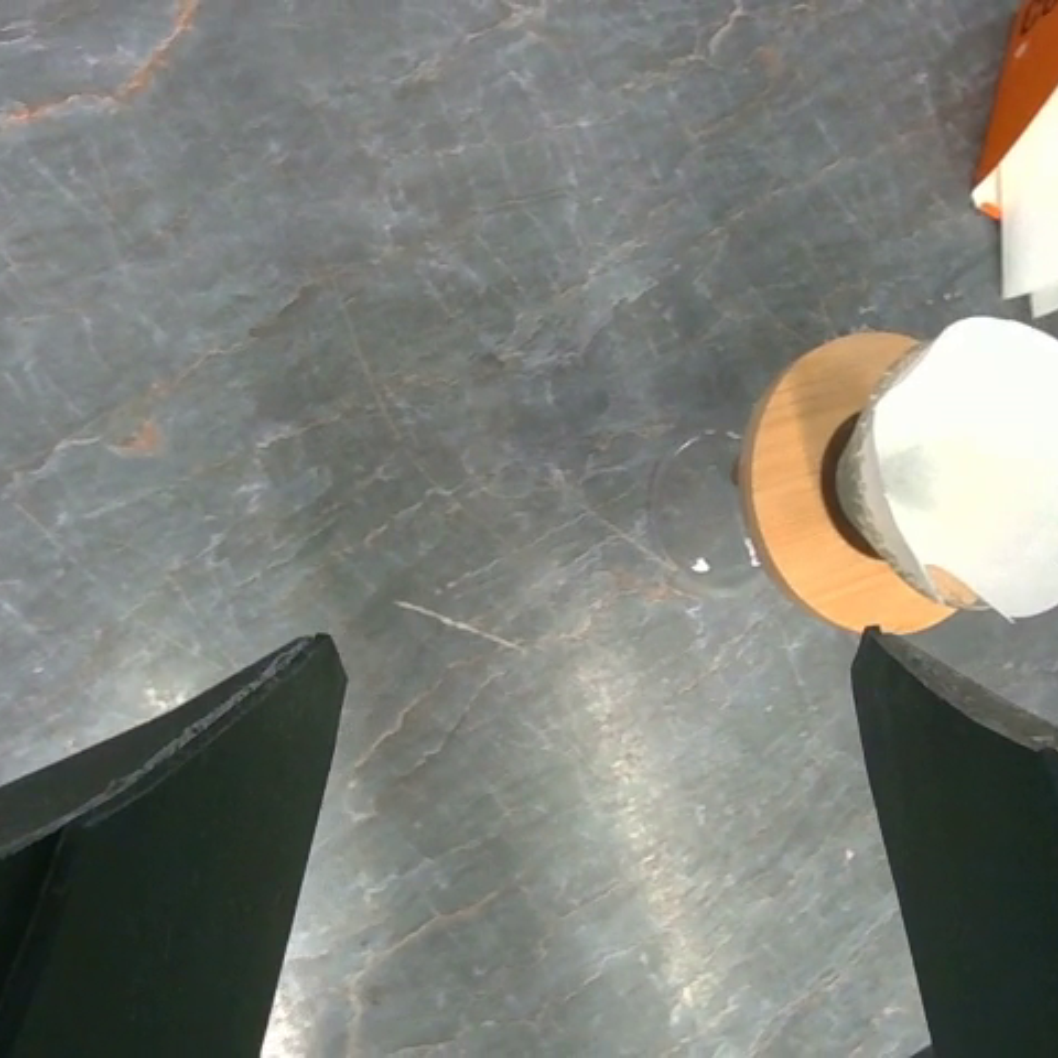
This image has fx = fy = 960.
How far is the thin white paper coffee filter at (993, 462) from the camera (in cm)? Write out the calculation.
Actual span ≈ 8.6 cm
Endpoints: (951, 574), (1043, 333)
Apparent span = √((1043 − 951)² + (574 − 333)²) = 258 px
Depth = focal length × actual span / apparent span = 960 × 8.6 / 258 = 32.0 cm
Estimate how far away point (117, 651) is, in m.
0.416
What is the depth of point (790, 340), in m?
0.530
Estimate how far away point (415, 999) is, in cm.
45.1
